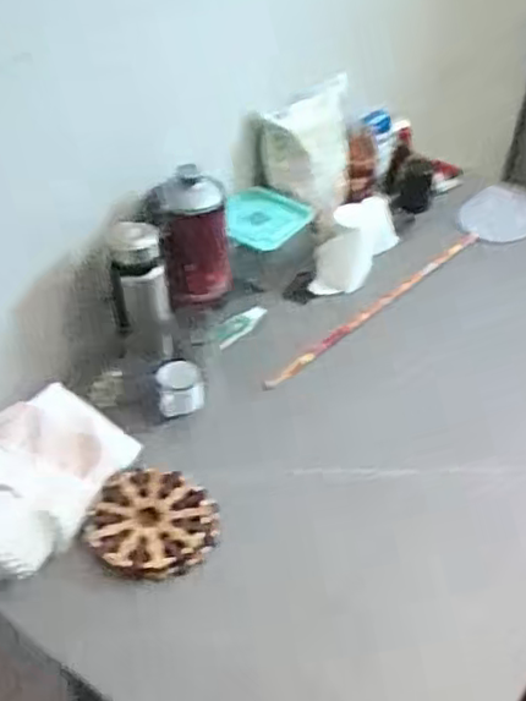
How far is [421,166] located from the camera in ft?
5.514

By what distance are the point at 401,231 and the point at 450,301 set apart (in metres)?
0.373

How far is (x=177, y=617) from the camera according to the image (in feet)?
3.061

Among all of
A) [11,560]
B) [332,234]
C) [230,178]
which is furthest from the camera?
[230,178]

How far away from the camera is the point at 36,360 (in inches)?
47.29

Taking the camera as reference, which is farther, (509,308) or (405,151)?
(405,151)

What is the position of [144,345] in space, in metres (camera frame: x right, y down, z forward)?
(-0.187, -0.006, 1.211)

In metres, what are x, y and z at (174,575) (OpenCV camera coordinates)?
(-0.116, 0.292, 0.962)

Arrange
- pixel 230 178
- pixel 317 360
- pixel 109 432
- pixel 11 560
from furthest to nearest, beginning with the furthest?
pixel 230 178, pixel 317 360, pixel 109 432, pixel 11 560

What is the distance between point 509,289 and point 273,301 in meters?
0.433

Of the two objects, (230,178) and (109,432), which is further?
(230,178)

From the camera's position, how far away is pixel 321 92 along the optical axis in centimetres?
141.0

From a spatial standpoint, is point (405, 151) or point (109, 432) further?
point (405, 151)

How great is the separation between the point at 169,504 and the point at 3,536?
217mm

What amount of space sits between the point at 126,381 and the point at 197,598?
34.7 cm

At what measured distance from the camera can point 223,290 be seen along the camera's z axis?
4.441ft

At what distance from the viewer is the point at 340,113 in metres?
1.558

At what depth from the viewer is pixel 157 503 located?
102.4cm

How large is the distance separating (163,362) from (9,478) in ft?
1.011

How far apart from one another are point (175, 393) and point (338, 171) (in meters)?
0.643

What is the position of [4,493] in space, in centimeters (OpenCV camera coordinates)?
(-33.1, 18.3, 96.3)

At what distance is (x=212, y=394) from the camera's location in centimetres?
121.1

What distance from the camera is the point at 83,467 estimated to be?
1.018 metres
